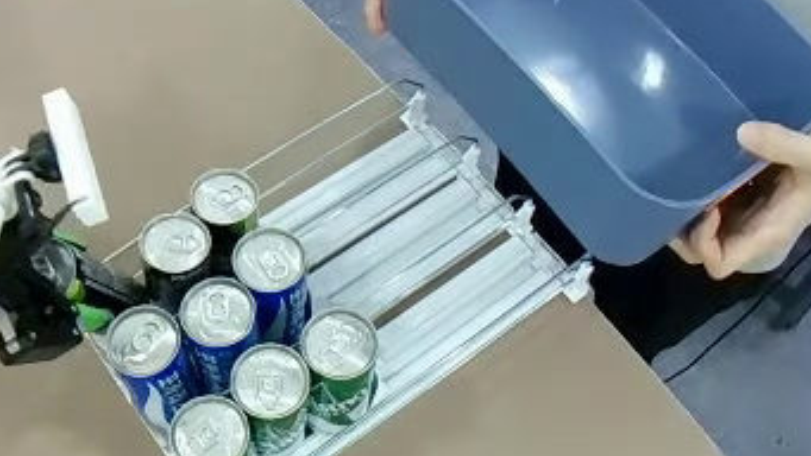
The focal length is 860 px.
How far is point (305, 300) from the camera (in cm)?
62.5
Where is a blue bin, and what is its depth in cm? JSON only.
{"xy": [600, 41], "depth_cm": 58.0}
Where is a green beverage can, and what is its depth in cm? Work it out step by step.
Pixel: (272, 378)
Endpoints: (246, 410), (308, 385)
Apparent size = √((308 − 246)² + (410 − 385)²) = 67 px
Real size ≈ 4.3 cm
Depth = focal length × real size ÷ apparent size = 860 × 4.3 ÷ 67 = 55.2 cm
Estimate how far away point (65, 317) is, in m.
0.53
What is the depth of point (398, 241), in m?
0.75
